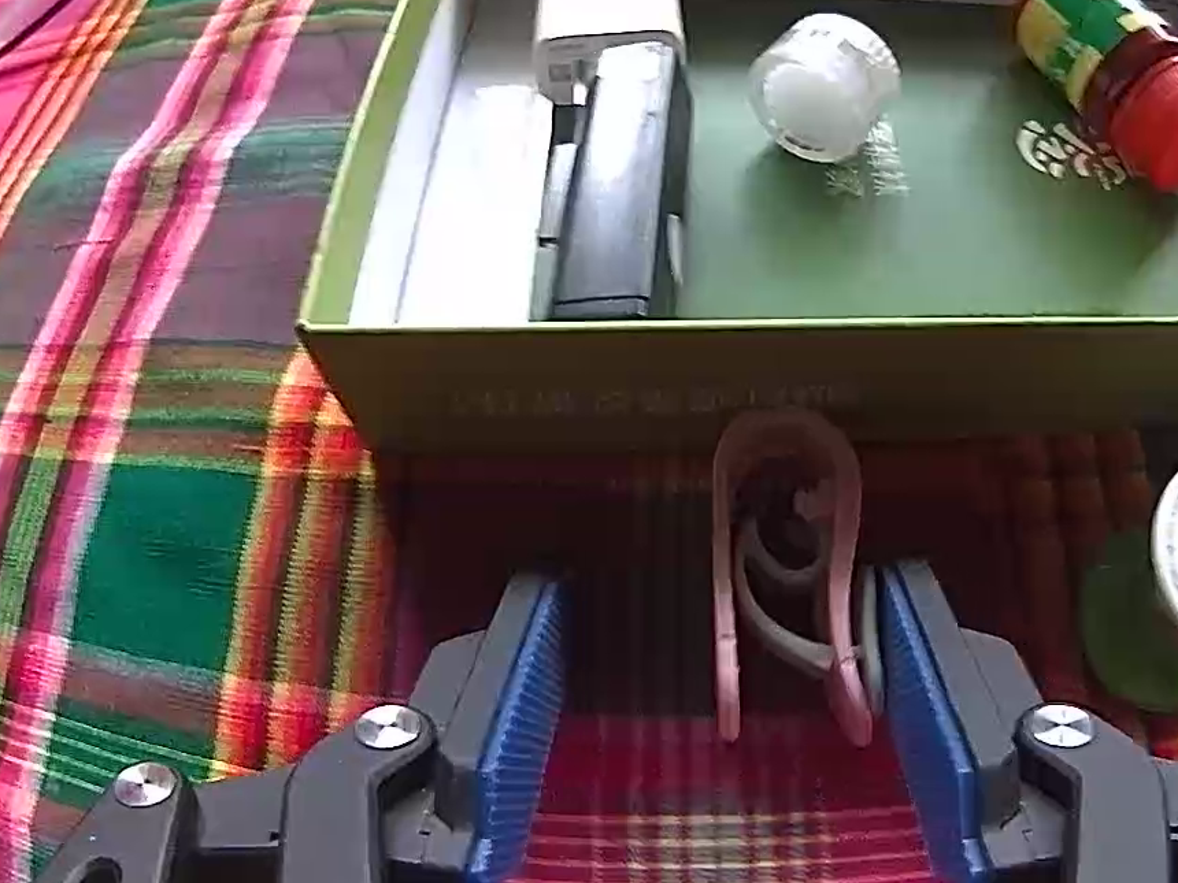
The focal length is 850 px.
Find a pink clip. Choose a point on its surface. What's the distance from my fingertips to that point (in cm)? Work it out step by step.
Where the fingertips would meet: at (713, 566), depth ≈ 13.1 cm
Pink clip: at (811, 446), depth ≈ 12.4 cm
Forward = object depth - fingertip depth = 12.4 - 13.1 = -0.7 cm
Right of the fingertips ≈ 1.4 cm
Down from the fingertips ≈ -2.0 cm
Distance = sqrt(forward^2 + right^2 + down^2) = sqrt((-0.7)^2 + 1.4^2 + (-2.0)^2) = 2.5 cm
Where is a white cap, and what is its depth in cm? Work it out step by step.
Location: (826, 82)
Opposite edges: (778, 39), (870, 131)
Span in the image = sqrt((870 - 778)^2 + (131 - 39)^2) = 130 px
Physical span ≈ 2.6 cm
Distance = focal length * physical span / span in the image = 850 * 2.6 / 130 = 17.0 cm
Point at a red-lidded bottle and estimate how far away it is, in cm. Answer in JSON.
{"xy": [1093, 39], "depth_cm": 17.0}
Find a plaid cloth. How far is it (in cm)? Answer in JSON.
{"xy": [28, 515], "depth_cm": 12.4}
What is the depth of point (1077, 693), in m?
0.117
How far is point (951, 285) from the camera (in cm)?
15.9
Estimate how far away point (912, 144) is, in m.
0.180
